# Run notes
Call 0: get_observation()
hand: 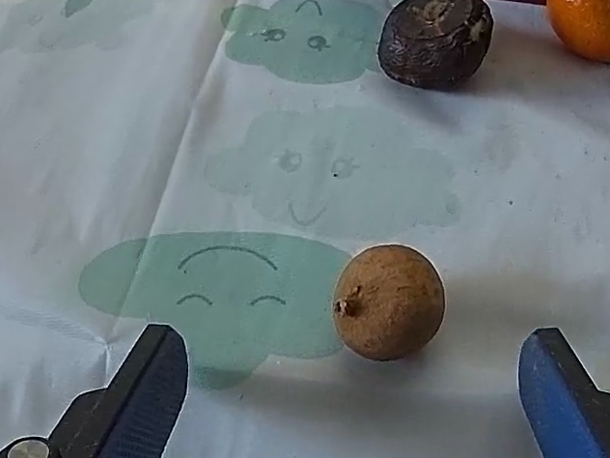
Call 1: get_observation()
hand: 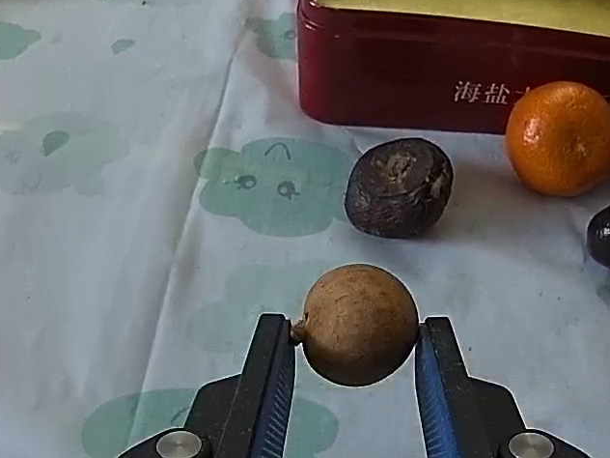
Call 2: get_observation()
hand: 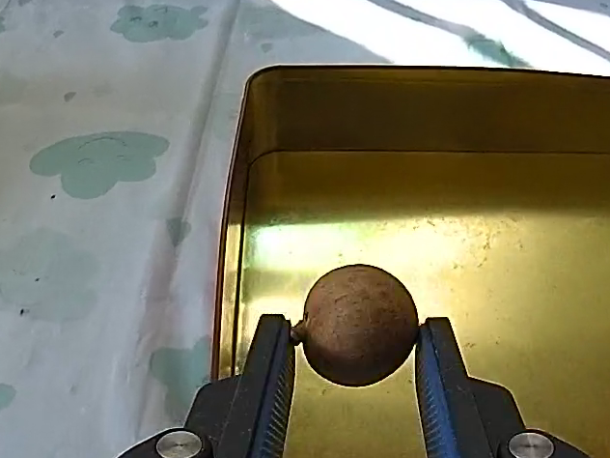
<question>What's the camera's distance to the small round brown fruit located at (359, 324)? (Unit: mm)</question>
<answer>About 112 mm</answer>
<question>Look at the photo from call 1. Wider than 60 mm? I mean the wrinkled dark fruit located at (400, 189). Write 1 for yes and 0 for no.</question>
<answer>0</answer>
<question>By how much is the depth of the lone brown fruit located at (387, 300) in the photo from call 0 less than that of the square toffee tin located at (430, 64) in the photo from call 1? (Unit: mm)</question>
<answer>89 mm</answer>
